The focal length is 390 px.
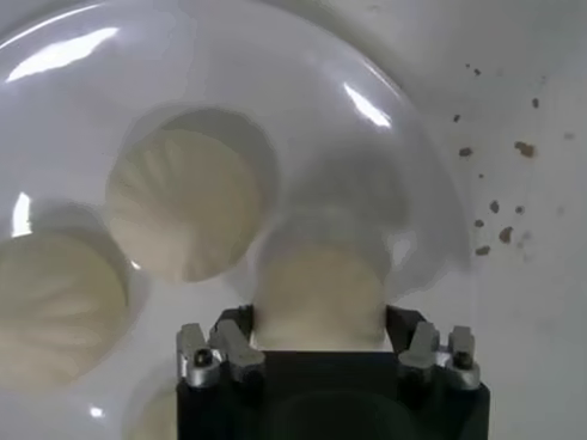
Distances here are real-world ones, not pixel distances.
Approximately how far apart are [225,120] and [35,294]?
13.6 cm

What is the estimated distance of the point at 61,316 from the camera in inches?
8.09

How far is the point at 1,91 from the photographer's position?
0.198 m

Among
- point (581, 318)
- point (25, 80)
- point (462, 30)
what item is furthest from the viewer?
point (581, 318)

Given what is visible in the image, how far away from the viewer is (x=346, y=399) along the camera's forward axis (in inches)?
5.20

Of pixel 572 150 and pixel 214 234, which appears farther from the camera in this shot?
pixel 572 150

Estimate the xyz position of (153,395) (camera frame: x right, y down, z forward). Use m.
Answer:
(-0.085, 0.106, 0.237)

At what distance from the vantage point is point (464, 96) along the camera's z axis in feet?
0.800

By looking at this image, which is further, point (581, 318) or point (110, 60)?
point (581, 318)

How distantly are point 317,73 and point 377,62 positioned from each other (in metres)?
0.047

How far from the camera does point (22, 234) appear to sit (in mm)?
216

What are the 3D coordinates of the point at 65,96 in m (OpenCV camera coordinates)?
(-0.119, -0.065, 0.206)

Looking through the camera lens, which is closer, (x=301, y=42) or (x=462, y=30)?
(x=301, y=42)

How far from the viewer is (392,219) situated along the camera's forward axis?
0.235 m

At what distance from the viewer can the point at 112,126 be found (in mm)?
214

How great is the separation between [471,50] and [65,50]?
232mm

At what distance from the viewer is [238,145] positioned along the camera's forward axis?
22.4 cm

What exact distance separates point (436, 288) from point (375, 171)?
82 mm

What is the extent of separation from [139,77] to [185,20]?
38 mm

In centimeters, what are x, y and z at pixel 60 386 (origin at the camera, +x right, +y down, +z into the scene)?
(-12.6, 9.0, 21.2)

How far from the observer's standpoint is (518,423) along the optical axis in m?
0.266

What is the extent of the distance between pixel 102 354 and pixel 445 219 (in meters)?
0.210

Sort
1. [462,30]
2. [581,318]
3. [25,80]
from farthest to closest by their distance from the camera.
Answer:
[581,318]
[462,30]
[25,80]
